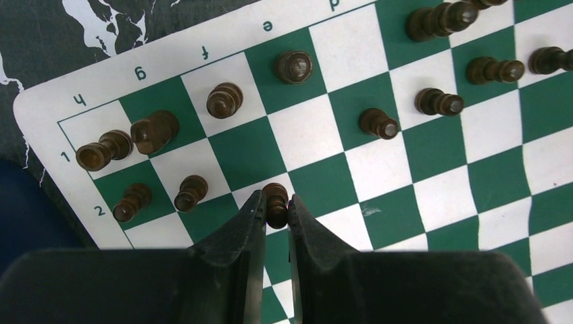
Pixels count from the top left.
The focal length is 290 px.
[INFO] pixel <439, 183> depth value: 18.9 cm
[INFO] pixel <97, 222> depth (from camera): 18.1 cm
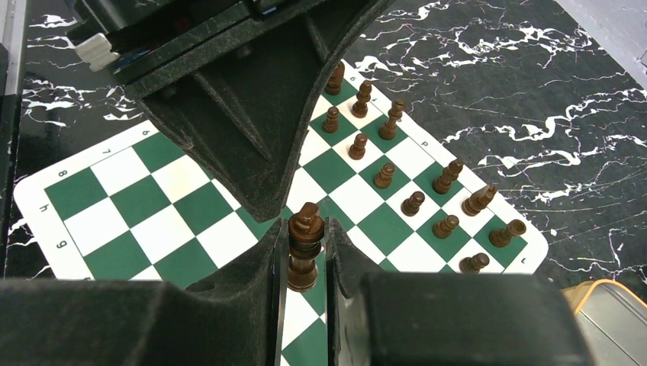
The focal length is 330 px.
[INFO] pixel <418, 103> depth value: 36.6 cm
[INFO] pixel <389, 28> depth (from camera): 42.4 cm
